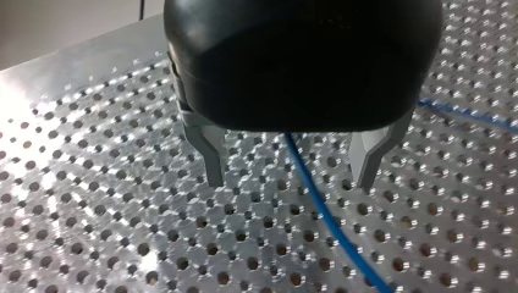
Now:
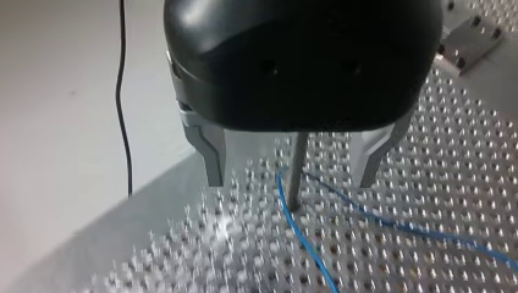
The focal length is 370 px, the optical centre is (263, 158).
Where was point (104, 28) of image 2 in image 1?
out of view
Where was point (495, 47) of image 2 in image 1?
out of view
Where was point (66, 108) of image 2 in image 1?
out of view
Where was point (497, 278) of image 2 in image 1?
out of view
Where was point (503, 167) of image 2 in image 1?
out of view
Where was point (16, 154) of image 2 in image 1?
out of view
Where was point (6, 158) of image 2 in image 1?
out of view
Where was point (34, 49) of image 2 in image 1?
out of view
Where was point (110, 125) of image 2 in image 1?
out of view
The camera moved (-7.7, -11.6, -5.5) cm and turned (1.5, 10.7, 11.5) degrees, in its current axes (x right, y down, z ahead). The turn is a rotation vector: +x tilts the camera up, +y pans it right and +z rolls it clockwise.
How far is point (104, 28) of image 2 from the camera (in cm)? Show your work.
In image 1: out of view, so can't triangulate
Depth by eye ≈ 51.0 cm
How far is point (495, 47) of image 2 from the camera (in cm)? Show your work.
In image 1: out of view, so can't triangulate
Depth by eye ≈ 47.6 cm
